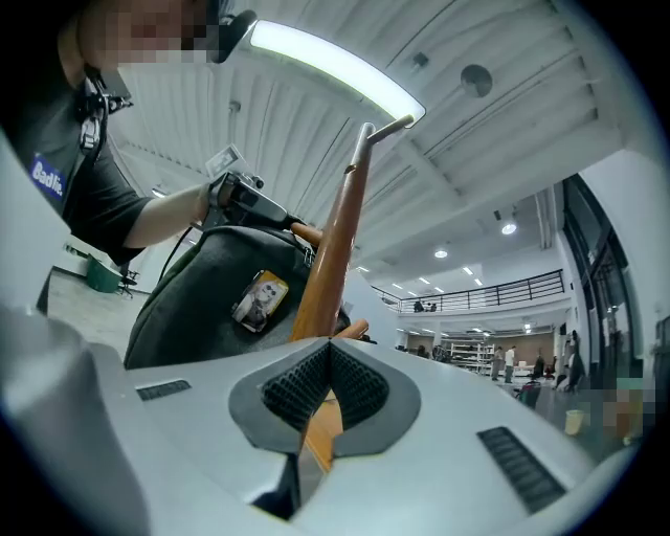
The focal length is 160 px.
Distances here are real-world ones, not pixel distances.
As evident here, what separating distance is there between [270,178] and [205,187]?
203.4 cm

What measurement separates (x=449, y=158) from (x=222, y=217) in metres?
1.767

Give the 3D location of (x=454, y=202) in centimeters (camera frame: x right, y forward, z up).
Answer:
(127.9, 136.2, 64.5)

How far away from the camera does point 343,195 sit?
5.70 inches

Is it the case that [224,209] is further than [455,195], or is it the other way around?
[455,195]

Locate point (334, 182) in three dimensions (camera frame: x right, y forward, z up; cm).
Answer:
(1.7, 177.0, 97.2)

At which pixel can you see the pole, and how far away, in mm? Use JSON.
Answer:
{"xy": [331, 272], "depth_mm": 122}

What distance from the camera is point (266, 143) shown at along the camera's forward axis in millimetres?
1415

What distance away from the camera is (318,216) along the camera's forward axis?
95.22 inches

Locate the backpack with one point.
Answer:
(209, 298)

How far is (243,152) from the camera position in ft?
5.053

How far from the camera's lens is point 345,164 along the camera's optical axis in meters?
1.513

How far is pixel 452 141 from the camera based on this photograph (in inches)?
37.65

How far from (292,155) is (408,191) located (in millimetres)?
1353

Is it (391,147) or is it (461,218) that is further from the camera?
(461,218)

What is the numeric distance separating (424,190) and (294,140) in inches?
57.85

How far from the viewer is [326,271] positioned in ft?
0.400

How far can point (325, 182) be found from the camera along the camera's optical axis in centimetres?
179.3

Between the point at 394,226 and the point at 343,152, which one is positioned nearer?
the point at 343,152
